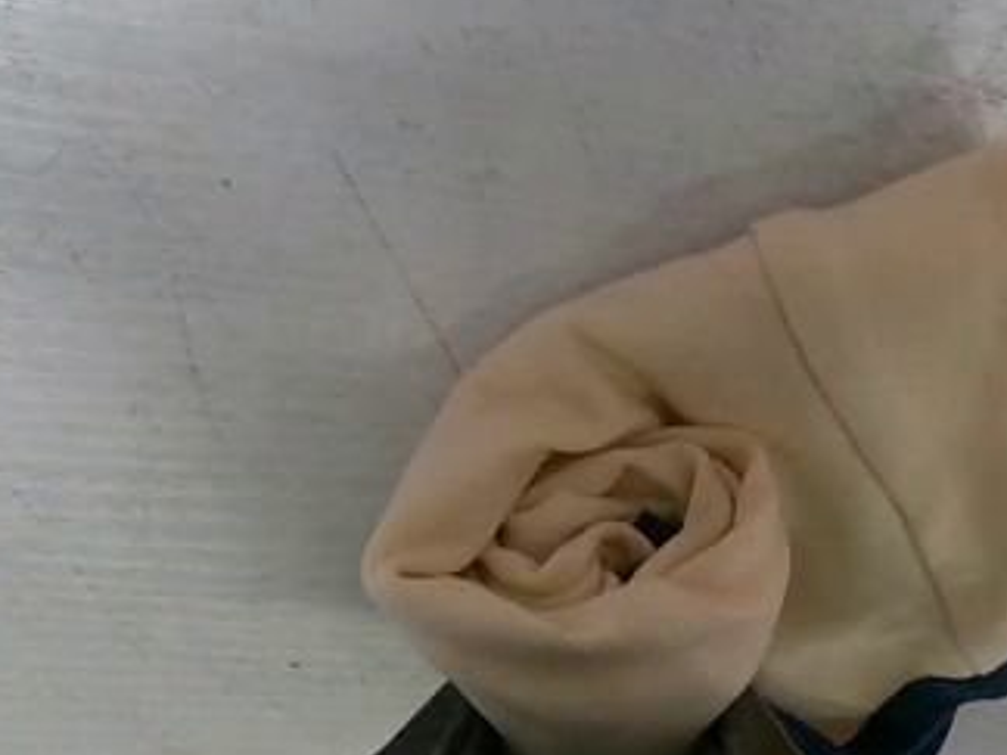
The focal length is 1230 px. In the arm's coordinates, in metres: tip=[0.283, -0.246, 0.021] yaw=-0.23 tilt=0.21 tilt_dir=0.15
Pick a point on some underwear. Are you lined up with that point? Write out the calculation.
Underwear: pixel (691, 526)
Where the gripper would land: (611, 676)
Offset right in the picture ≈ 0.008 m
Offset up in the picture ≈ 0.033 m
Picture right, in the arm's axes = (cos(yaw), sin(yaw)) = (cos(-0.23), sin(-0.23)) = (0.974, -0.228)
Picture up, in the arm's axes = (-sin(yaw), cos(yaw)) = (0.228, 0.974)
Move = offset right * picture right + offset up * picture up = 0.008 * (0.974, -0.228) + 0.033 * (0.228, 0.974) = (0.015, 0.030) m
Goal = tip + move = (0.283, -0.246) + (0.015, 0.030) = (0.298, -0.216) m
Distance to move = sqrt(0.015^2 + 0.030^2) = 0.034 m
Lined up (within 0.02 m)? 0.034 >= 0.02, so no
